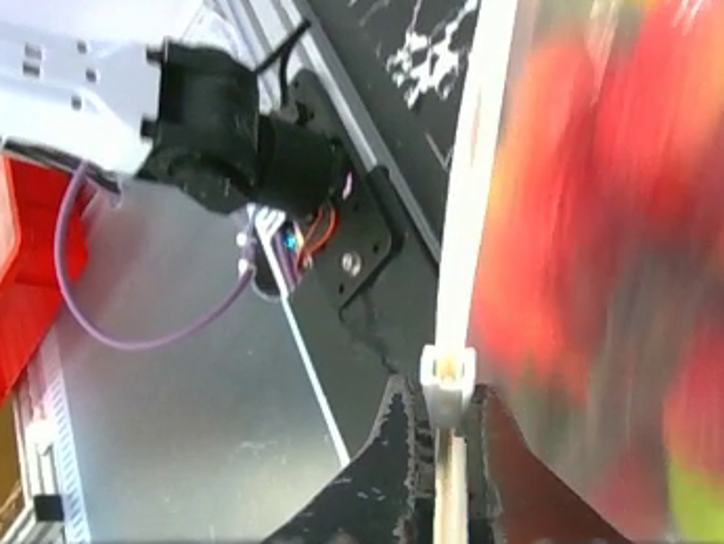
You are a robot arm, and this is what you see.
Input: Estimate how far from the lens the spot at [13, 285] is. No need to be exact. Spell it out.
Output: Eighty-eight centimetres.
Input: Estimate how far from the lens the spot at [421, 245] is. No need to be exact. Spell it out.
Output: Fifty-two centimetres.
Input: Estimate how far from the lens the spot at [17, 434] is. No need to be exact. Spell it out.
Output: Ninety-five centimetres.
Input: Estimate how far from the lens the spot at [350, 201] is. No need to be exact. Spell it out.
Output: Fifty-seven centimetres.
Input: Estimate how far from the lens the spot at [76, 70] is. No need to be exact. Spell it out.
Output: Forty-seven centimetres.
